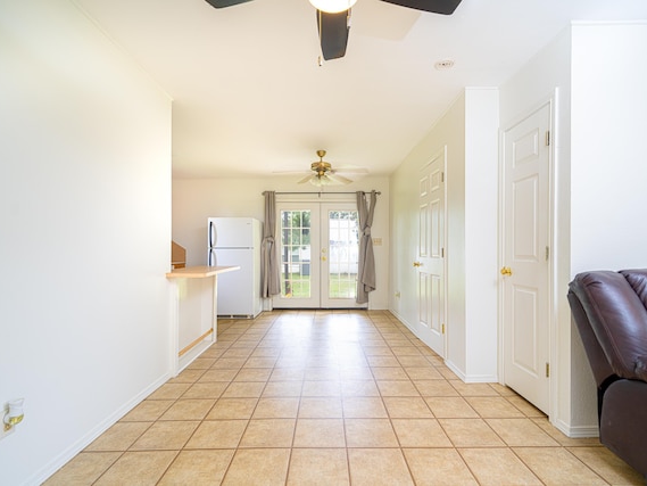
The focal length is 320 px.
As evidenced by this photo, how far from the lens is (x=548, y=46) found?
1942mm

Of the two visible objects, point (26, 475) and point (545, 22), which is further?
point (545, 22)

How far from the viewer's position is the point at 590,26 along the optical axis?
175cm

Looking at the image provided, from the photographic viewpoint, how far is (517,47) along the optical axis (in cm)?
199

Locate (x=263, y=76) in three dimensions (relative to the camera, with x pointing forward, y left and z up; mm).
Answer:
(2398, 437, 1219)

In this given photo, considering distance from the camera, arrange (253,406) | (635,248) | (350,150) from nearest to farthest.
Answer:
1. (635,248)
2. (253,406)
3. (350,150)

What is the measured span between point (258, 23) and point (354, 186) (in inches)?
162

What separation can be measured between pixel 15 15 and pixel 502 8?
7.48 feet

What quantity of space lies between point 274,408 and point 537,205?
7.27 feet

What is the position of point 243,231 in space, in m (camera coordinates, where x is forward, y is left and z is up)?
(5.29, 1.27, 0.18)

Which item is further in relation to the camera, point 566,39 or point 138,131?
point 138,131

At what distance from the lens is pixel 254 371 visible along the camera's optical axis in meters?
2.94

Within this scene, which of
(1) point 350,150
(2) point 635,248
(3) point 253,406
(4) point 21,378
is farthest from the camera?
(1) point 350,150

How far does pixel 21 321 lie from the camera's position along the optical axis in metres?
1.45

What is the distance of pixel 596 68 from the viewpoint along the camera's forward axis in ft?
5.76

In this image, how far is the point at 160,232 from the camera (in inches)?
104

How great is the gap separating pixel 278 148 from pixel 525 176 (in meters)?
2.85

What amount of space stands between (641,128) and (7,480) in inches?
137

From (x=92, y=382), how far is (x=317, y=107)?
257 cm

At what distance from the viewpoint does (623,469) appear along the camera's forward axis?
4.92 feet

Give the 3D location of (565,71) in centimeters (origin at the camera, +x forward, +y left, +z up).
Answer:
(180, -140, 99)

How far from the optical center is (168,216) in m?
2.79

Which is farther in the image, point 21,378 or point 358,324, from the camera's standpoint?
point 358,324
